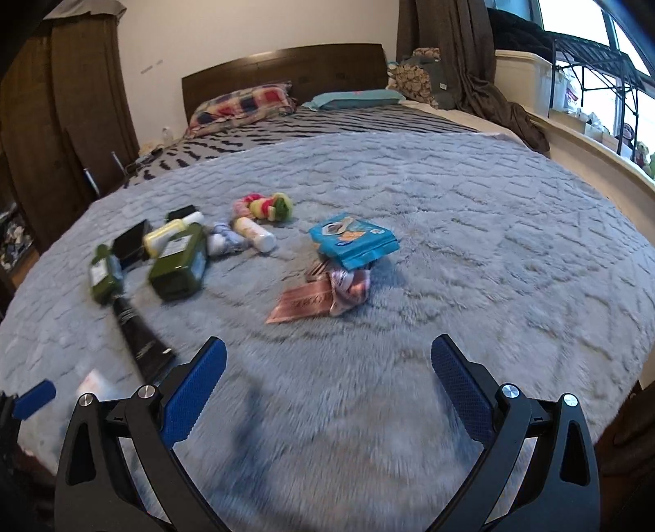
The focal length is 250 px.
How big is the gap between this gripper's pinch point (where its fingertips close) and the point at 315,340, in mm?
22

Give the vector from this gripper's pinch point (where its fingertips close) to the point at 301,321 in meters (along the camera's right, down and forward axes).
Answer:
(-0.018, -0.003, 0.032)

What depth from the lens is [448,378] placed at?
0.306 ft

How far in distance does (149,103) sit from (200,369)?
2.241 m

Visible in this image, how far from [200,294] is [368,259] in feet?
0.471

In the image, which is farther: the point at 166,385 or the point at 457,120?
the point at 457,120

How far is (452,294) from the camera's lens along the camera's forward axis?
16.0cm

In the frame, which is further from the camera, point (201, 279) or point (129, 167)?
point (129, 167)

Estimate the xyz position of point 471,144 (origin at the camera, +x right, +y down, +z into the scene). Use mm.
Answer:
(366, -317, 506)

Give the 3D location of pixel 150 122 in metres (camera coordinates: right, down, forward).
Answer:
(-1.398, -1.167, 1.377)

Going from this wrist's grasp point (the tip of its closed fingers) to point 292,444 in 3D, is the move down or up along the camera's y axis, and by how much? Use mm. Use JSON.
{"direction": "down", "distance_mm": 52}

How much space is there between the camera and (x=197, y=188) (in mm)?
429

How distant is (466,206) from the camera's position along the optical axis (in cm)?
26.2

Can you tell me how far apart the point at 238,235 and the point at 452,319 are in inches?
8.12

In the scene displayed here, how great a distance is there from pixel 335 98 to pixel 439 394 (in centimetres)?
146.9

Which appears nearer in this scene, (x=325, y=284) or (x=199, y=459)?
(x=199, y=459)

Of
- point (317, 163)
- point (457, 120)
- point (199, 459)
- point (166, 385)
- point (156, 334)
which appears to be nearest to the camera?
point (166, 385)

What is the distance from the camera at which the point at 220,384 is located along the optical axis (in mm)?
131

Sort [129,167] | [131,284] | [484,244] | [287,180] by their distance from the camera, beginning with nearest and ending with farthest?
[484,244] → [131,284] → [287,180] → [129,167]

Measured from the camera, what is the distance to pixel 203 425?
0.111 metres

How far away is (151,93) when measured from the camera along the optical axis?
123.4 centimetres

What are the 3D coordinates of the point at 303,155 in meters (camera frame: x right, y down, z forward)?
(-0.045, -0.220, 0.453)

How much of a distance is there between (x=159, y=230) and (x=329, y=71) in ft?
5.652

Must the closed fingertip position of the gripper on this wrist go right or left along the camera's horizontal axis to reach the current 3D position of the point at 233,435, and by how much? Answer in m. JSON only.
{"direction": "left", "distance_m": 0.051}

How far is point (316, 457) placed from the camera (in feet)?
0.324

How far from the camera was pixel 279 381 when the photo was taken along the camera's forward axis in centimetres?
13.1

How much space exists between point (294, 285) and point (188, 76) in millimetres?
1982
